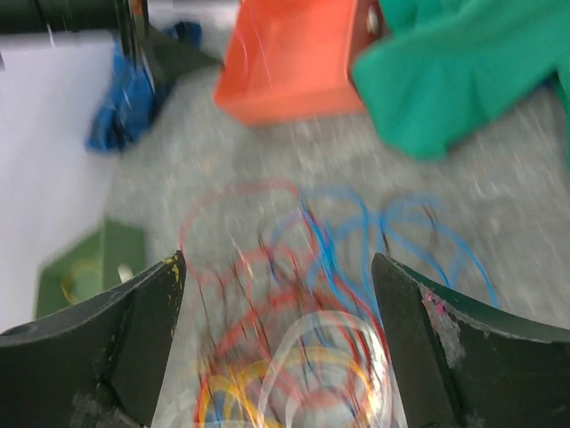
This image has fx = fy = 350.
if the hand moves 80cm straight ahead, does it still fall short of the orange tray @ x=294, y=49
No.
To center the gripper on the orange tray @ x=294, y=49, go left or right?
Should be right.
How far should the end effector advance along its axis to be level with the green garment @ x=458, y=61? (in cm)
19.8cm forward.
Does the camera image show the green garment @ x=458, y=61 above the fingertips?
Yes.
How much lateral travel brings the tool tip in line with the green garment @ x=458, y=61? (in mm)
It comes to 147mm right.
